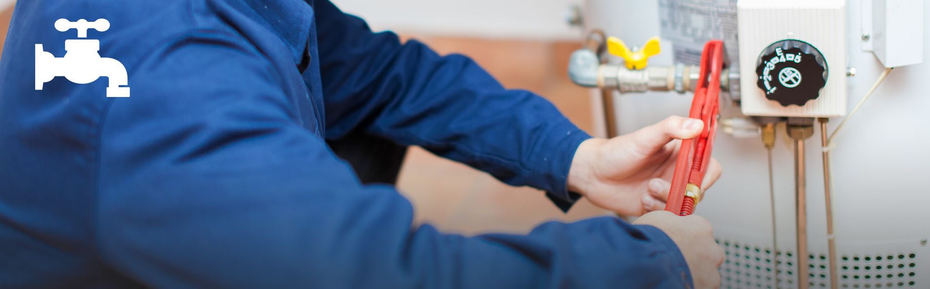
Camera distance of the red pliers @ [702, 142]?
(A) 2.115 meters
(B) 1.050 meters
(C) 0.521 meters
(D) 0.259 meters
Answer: (B)
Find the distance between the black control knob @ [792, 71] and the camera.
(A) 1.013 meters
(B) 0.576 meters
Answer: (A)
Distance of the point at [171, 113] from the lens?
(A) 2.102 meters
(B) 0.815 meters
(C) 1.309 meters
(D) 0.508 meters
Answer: (B)
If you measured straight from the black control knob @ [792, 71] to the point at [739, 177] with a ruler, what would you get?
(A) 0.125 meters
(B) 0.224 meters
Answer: (B)
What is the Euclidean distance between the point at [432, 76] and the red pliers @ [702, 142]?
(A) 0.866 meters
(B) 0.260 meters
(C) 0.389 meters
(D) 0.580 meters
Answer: (C)
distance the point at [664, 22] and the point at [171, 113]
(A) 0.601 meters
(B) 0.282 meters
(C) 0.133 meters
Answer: (A)
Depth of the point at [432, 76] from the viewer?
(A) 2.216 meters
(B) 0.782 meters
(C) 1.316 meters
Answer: (C)
